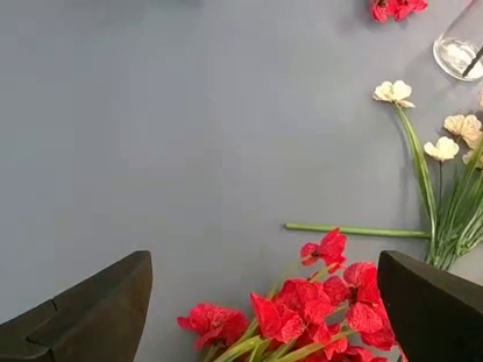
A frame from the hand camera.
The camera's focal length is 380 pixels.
1. How far away from the fingertips is the white flower seen at (392, 92)?
(A) 418 millimeters
(B) 121 millimeters
(C) 182 millimeters
(D) 276 millimeters
D
